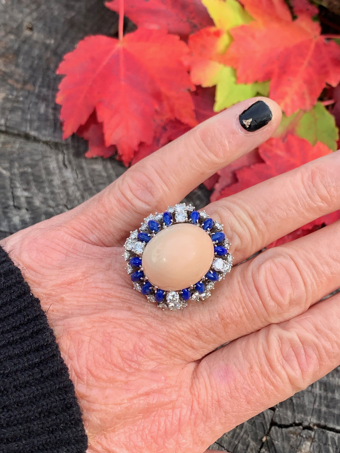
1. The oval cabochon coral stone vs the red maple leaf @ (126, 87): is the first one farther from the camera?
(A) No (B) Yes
(A)
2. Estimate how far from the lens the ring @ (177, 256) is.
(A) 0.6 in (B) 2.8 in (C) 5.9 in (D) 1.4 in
(C)
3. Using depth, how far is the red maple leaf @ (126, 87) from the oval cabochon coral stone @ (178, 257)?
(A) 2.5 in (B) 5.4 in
(A)
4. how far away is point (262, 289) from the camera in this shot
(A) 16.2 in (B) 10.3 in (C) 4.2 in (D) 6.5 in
(D)
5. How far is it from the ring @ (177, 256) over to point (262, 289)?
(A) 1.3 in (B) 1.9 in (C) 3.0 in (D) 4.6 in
(A)
